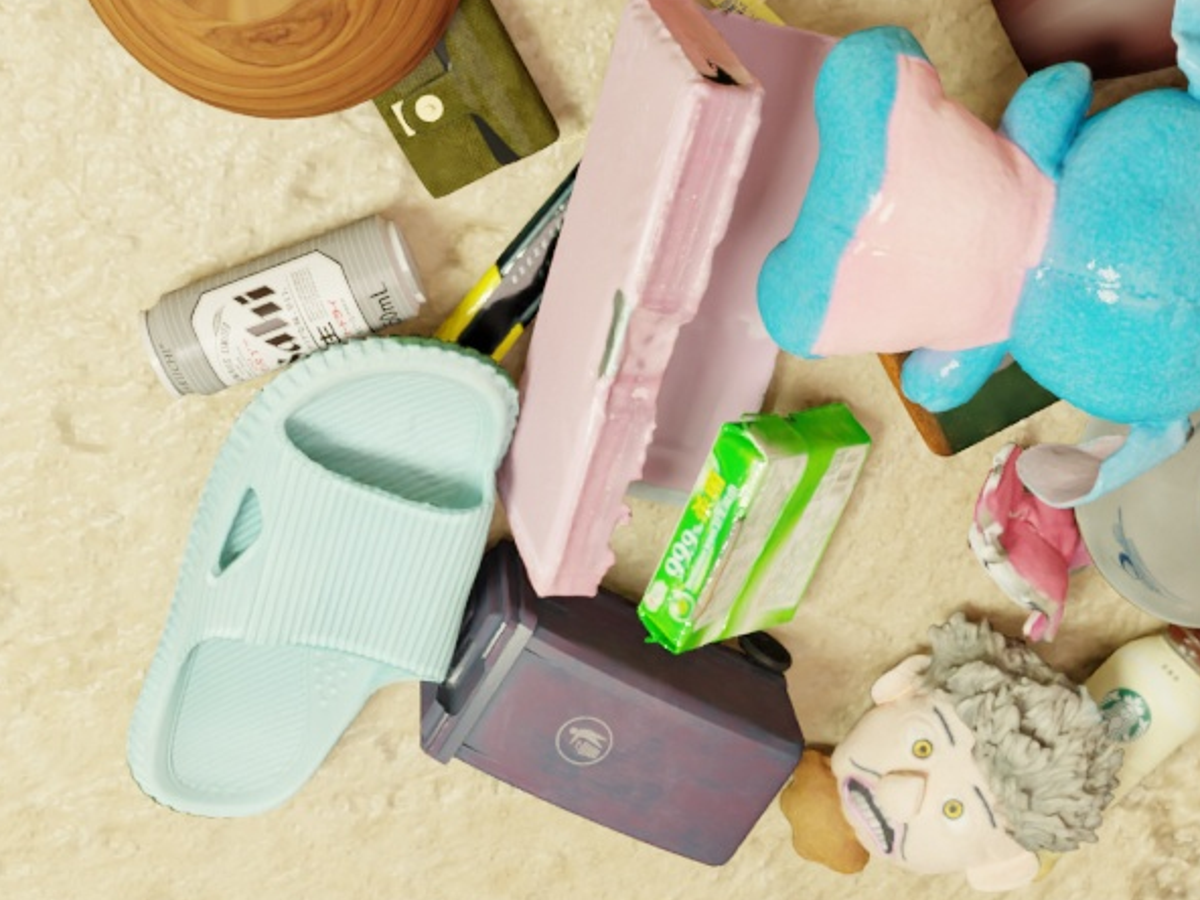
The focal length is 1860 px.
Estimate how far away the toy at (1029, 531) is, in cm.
87.8
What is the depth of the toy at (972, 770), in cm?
90.3
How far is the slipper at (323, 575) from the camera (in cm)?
78.4
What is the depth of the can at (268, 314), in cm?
74.5
